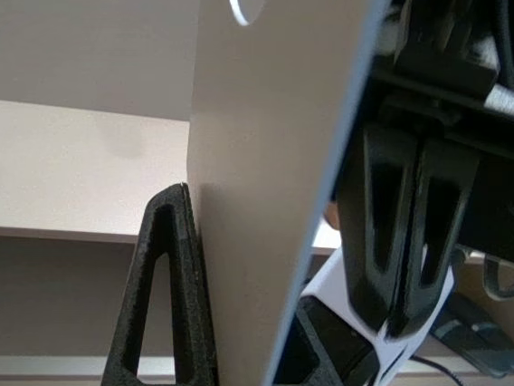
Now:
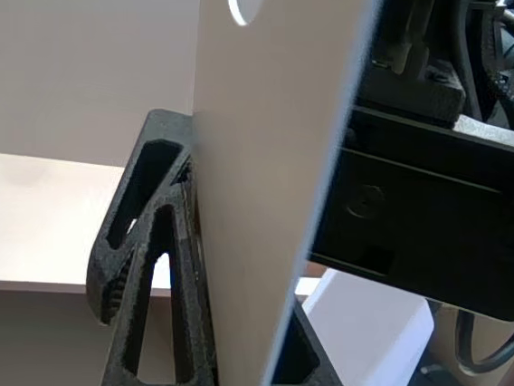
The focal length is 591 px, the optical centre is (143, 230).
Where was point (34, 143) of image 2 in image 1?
[89, 96]
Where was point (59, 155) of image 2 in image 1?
[112, 107]
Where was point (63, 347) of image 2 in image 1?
[116, 293]
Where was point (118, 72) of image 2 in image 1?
[172, 23]
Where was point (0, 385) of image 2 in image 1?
[55, 327]
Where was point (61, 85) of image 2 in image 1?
[115, 38]
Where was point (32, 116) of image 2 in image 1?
[86, 69]
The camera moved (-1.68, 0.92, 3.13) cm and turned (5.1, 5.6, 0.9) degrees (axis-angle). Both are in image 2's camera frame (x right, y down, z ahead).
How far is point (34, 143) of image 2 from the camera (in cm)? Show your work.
Same point in image 1: (89, 96)
Lens distortion: small
Corrected for the turn = (89, 96) rotated by (-5.1, -5.6, -0.9) degrees = (30, 150)
Parallax in y = 150 - 143 = 7 px, too small to triangulate
Depth by eye ≈ 121.9 cm
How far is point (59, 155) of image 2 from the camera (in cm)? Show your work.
Same point in image 1: (112, 107)
Lens distortion: small
Corrected for the turn = (112, 107) rotated by (-5.1, -5.6, -0.9) degrees = (53, 161)
Parallax in x = 53 - 59 = -6 px, too small to triangulate
Depth by eye ≈ 125.7 cm
